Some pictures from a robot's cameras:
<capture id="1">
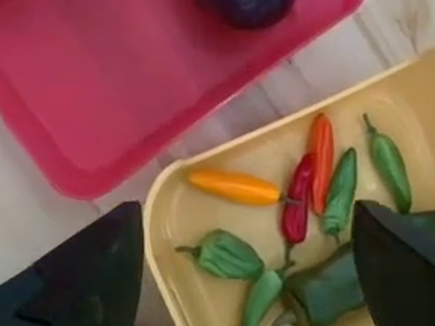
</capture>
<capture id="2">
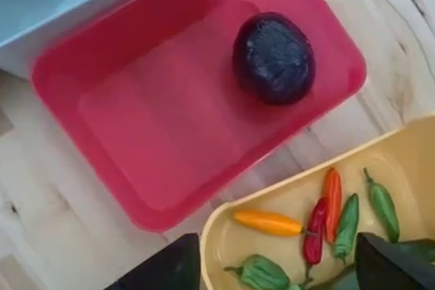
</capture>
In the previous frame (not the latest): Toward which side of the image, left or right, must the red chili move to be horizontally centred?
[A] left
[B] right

[A]

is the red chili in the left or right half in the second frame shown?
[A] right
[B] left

[A]

